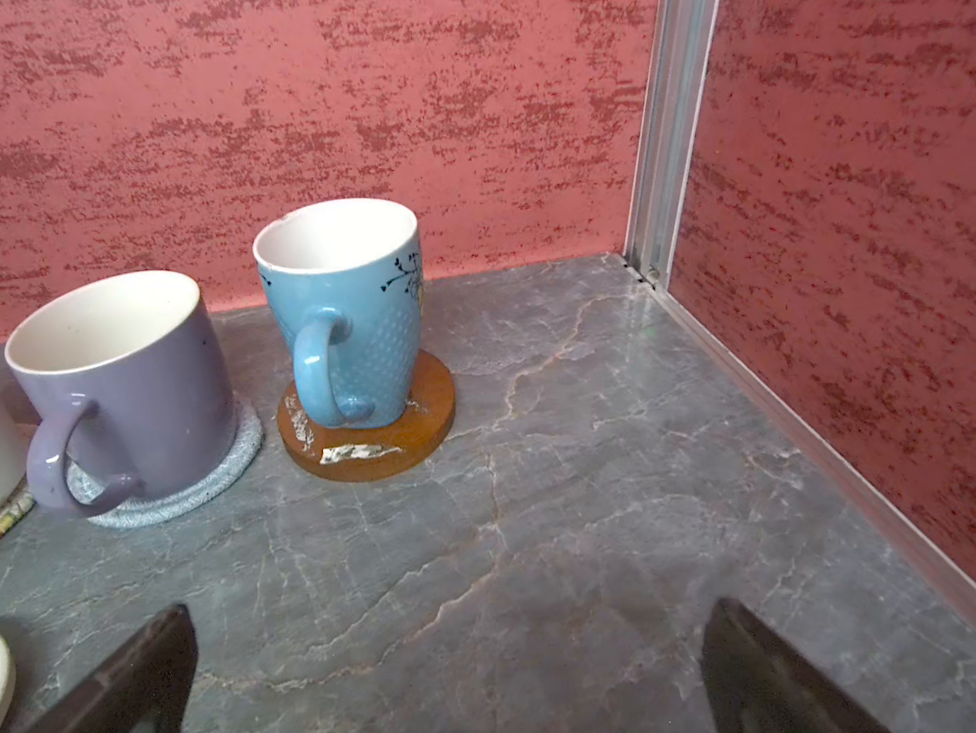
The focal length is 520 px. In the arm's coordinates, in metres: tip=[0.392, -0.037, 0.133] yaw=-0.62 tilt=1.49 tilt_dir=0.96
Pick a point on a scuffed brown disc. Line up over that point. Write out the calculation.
Scuffed brown disc: at (334, 453)
Spot straight below the gripper: below the picture
Error right in the picture ≈ -0.064 m
Error up in the picture ≈ 0.159 m
Picture right, in the arm's axes = (cos(yaw), sin(yaw)) = (cos(-0.62), sin(-0.62)) = (0.814, -0.581)
Picture up, in the arm's axes = (-sin(yaw), cos(yaw)) = (0.581, 0.814)
Move = error right × picture right + error up × picture up = -0.064 × (0.814, -0.581) + 0.159 × (0.581, 0.814) = (0.040, 0.167) m
Target = tip + move = (0.392, -0.037) + (0.040, 0.167) = (0.432, 0.130) m
Length of the move = √(0.040² + 0.167²) = 0.172 m
Lined up before the move (within 0.02 m)? 0.172 ≥ 0.02, so no
